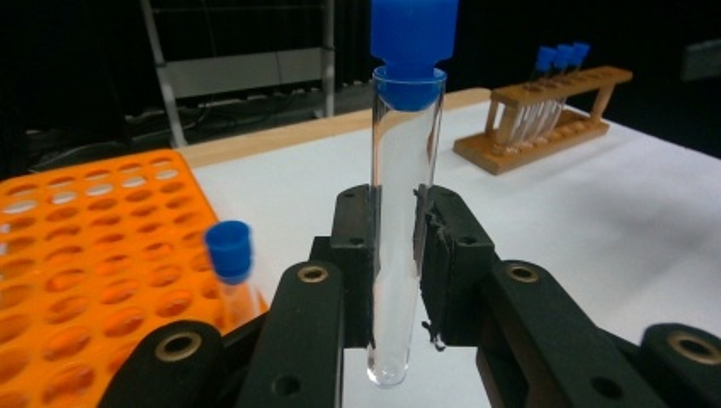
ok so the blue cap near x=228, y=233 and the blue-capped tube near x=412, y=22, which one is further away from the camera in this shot the blue cap
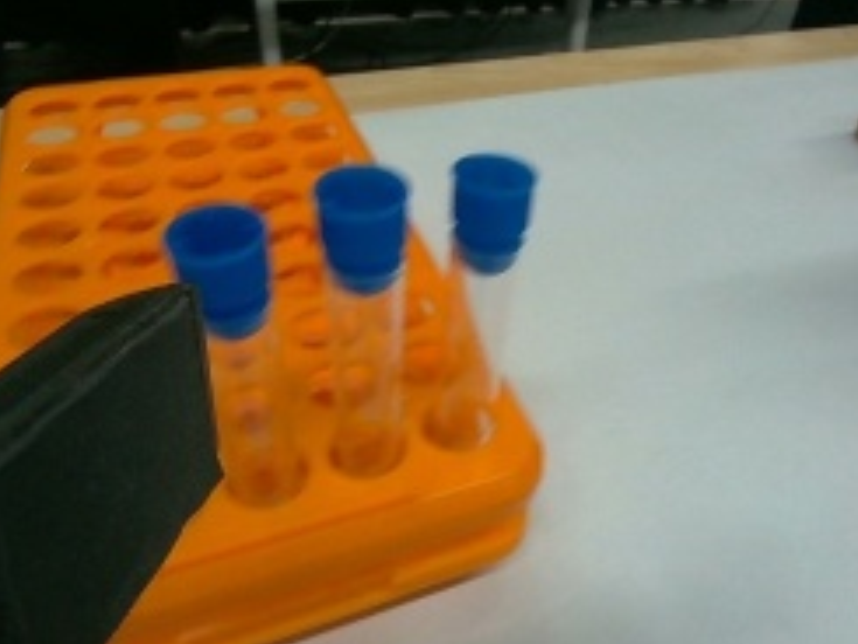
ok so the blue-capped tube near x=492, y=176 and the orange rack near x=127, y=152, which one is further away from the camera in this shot the orange rack
